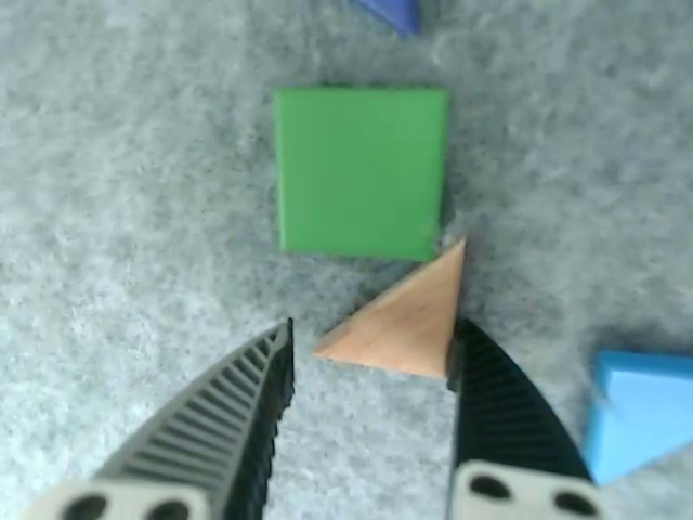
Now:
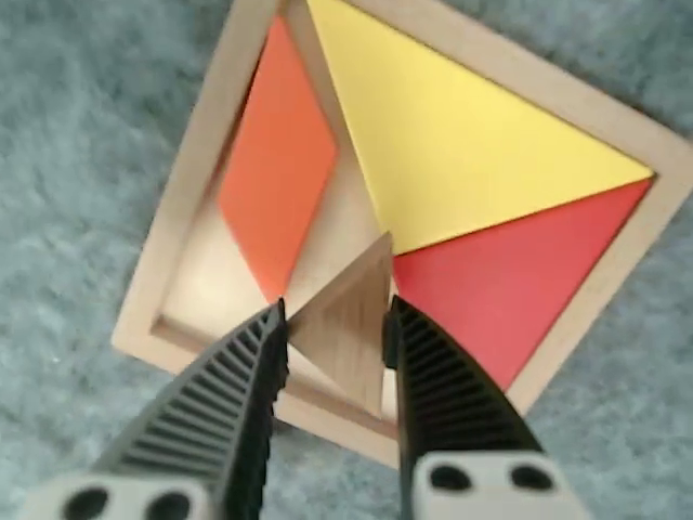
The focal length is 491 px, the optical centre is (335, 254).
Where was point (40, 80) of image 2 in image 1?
out of view
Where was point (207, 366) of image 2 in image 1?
on the gripper
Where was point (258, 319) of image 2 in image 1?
on the gripper
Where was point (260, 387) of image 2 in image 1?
on the gripper
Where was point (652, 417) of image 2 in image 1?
out of view
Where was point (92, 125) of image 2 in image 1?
out of view
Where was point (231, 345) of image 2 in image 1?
on the gripper
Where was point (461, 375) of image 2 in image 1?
on the gripper
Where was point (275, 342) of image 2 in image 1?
on the gripper
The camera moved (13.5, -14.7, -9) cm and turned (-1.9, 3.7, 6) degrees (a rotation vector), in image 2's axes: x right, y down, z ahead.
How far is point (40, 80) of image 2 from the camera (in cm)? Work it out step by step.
Match in image 1: out of view, so can't triangulate
Estimated depth ~ 12.3 cm
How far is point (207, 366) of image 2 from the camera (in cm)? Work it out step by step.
Match in image 1: it moves with the camera, so can't triangulate
Estimated depth ~ 9.8 cm
